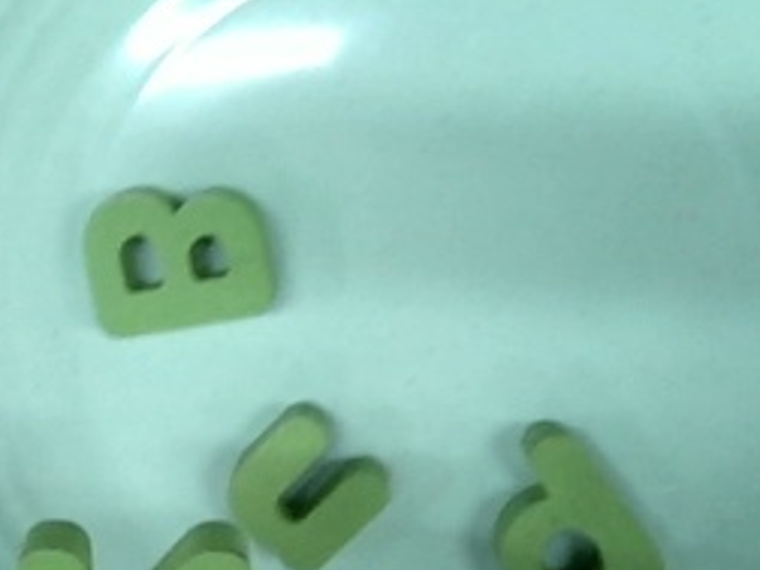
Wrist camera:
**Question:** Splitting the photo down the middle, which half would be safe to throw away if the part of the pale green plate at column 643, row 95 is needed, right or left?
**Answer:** left

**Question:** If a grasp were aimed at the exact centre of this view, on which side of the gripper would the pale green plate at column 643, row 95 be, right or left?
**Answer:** right

